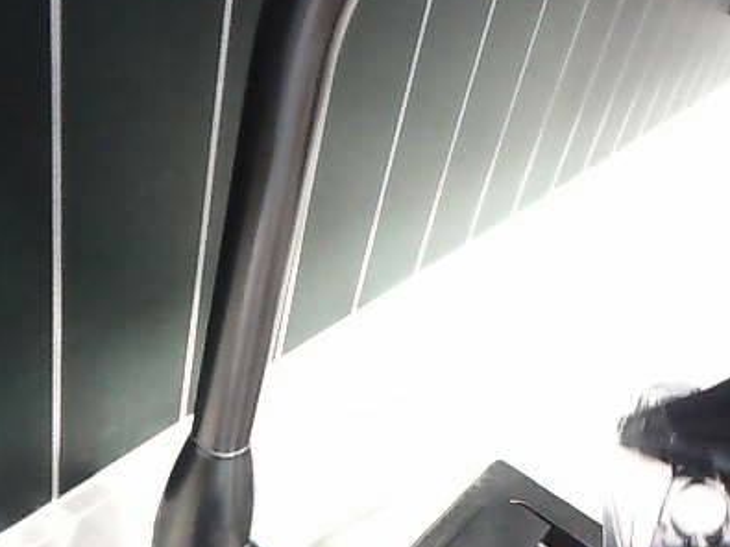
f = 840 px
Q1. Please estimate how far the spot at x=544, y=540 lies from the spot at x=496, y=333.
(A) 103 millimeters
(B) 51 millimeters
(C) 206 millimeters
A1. C

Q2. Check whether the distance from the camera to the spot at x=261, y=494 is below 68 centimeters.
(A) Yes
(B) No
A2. A

